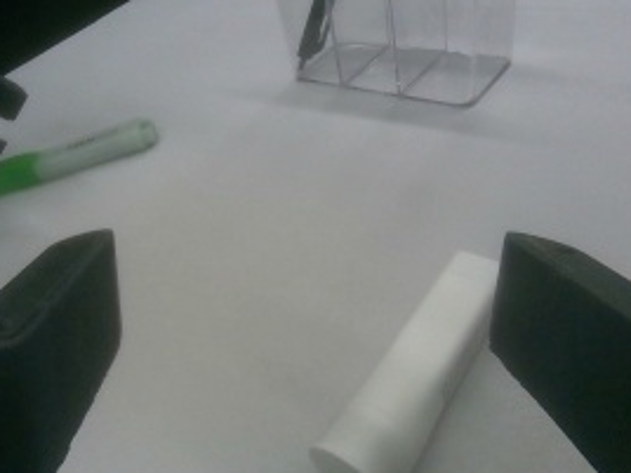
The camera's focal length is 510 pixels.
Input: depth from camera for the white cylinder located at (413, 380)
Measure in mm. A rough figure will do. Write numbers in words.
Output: One hundred fifty-four millimetres
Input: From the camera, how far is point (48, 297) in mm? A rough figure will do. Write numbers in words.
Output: Sixty-eight millimetres
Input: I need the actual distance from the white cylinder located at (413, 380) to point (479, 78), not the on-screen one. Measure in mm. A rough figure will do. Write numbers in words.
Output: One hundred ninety-one millimetres
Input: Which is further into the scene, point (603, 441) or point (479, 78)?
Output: Point (479, 78)
